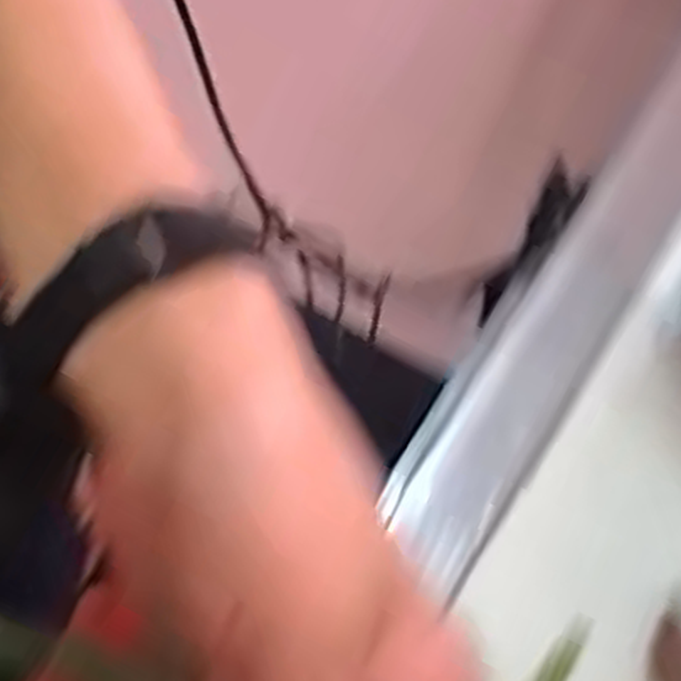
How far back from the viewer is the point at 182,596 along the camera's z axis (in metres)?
0.206

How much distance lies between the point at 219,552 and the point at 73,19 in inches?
6.47

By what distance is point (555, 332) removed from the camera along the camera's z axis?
35.7 cm

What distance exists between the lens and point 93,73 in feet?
0.938

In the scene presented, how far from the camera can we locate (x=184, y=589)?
0.206m

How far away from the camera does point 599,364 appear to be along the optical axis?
351 mm

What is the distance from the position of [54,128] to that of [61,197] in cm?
1.9

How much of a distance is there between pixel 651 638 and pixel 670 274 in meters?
0.112

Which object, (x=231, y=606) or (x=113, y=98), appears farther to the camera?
(x=113, y=98)

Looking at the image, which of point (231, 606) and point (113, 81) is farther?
point (113, 81)

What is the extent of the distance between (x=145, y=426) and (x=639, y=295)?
0.183 m

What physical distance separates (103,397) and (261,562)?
0.063 metres

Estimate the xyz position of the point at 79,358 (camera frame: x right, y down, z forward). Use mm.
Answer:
(-61, 4, 244)

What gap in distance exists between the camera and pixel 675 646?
0.322m

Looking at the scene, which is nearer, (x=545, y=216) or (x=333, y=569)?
(x=333, y=569)

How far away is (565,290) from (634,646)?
0.376 ft

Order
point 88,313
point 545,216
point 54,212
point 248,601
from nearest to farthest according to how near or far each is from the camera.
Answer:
1. point 248,601
2. point 88,313
3. point 54,212
4. point 545,216

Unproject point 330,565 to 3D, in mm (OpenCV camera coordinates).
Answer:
(-2, 42, 200)

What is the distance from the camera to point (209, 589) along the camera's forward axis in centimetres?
20.3

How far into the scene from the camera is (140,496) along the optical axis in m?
0.224

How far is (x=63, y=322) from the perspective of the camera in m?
0.248

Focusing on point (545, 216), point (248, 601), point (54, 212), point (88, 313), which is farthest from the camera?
point (545, 216)

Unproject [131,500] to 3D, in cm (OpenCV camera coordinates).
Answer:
(-4.5, 3.4, 22.7)
